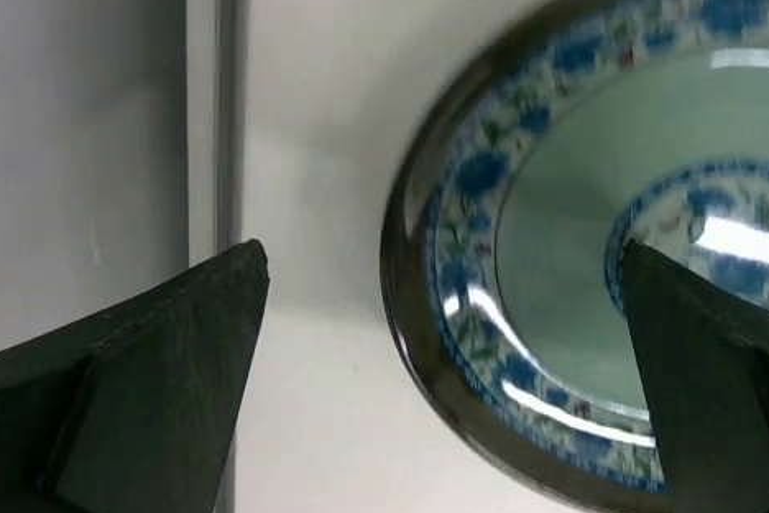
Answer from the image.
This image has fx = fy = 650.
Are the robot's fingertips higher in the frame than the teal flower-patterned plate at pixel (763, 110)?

Nope.

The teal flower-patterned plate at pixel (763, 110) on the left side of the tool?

Nope.

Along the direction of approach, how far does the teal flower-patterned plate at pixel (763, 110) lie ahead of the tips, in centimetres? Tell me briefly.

Still 1.2cm.

